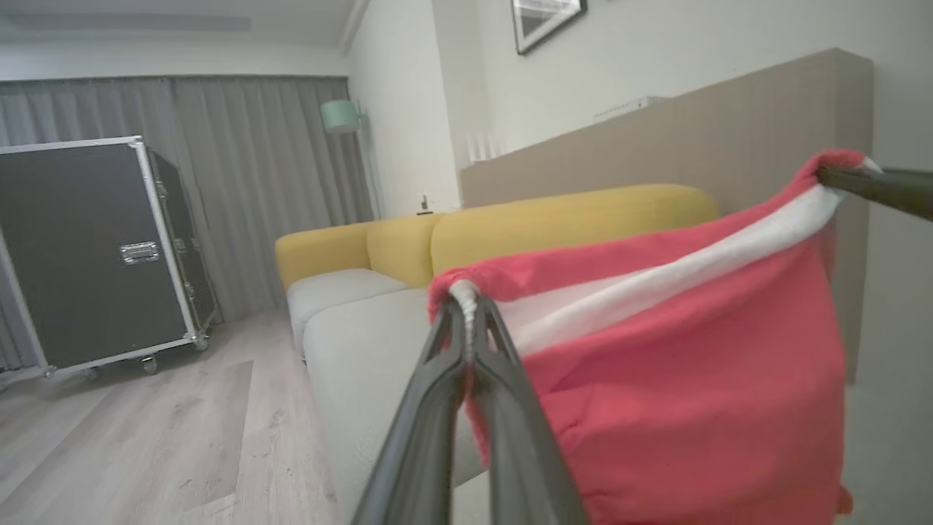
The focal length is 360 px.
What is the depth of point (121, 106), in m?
2.547
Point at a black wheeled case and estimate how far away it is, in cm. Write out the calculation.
Pixel: (95, 249)
Edges: (97, 139), (111, 362)
Size in the image = √((111 - 97)² + (362 - 139)²) = 223 px
True size ≈ 116.5 cm
Distance = focal length · true size / size in the image = 360 · 116.5 / 223 = 188.1 cm
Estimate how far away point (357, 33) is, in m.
2.782
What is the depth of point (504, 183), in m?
1.579
